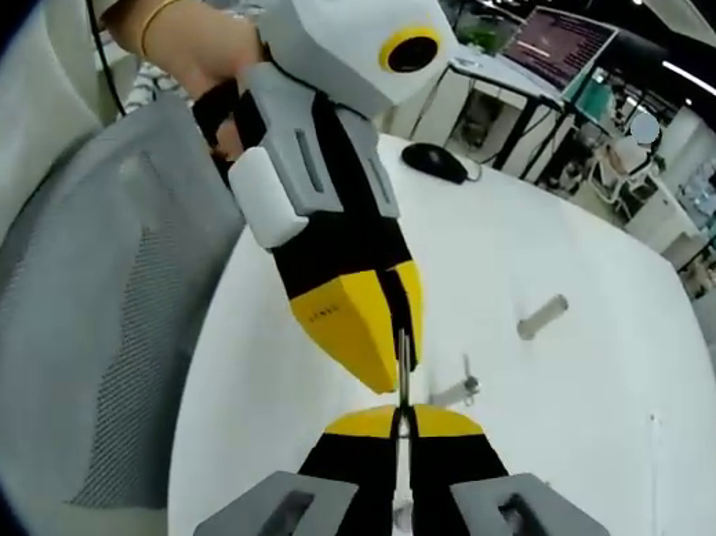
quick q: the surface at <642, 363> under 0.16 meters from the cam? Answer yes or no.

No

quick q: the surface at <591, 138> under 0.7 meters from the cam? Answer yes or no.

No

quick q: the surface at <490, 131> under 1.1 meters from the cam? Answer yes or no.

No

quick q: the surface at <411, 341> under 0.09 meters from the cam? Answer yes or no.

No

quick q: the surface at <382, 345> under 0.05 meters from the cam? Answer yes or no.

No

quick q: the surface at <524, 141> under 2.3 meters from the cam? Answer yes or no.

Yes

